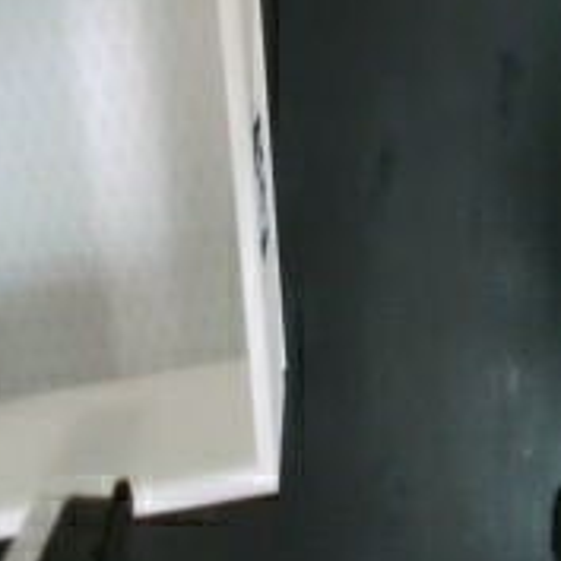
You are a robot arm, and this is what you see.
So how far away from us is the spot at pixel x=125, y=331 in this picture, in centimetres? 16.7 centimetres
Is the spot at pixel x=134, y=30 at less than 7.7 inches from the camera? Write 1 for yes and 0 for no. 1
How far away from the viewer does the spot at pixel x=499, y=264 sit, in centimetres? 15.8 centimetres
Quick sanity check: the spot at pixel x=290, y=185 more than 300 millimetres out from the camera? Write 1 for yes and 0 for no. 0
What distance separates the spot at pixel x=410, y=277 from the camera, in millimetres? 161 millimetres
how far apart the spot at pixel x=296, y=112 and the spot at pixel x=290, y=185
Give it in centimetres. 1.3 centimetres
